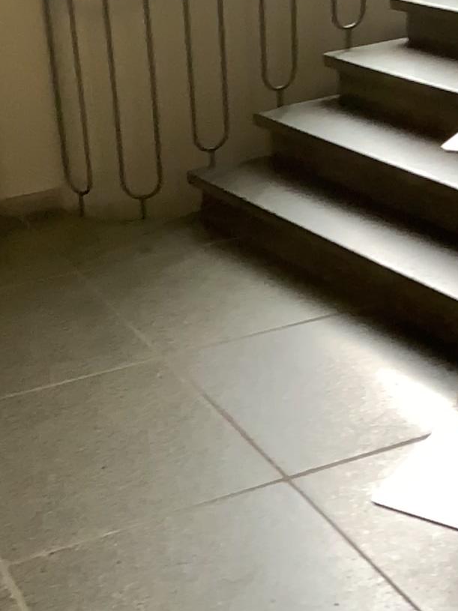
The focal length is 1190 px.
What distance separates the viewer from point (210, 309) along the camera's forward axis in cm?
363

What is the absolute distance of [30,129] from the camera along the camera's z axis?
4.37 meters

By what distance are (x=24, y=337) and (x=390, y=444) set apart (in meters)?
1.20

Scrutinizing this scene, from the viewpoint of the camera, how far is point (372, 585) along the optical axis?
93.2 inches

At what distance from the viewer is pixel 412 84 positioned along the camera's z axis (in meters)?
4.18

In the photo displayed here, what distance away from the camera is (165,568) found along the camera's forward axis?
8.02 feet

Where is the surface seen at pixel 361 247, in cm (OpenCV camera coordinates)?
(39, -17, 355)

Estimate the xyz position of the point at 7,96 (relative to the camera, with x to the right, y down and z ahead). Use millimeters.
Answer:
(-798, -755, 4287)

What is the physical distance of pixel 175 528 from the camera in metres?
2.57

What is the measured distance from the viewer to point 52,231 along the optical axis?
4.36 meters

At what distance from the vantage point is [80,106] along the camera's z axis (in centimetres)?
445

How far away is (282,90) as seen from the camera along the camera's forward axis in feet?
15.7

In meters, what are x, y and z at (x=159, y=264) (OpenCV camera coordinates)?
(-0.23, -0.14, 4.00)
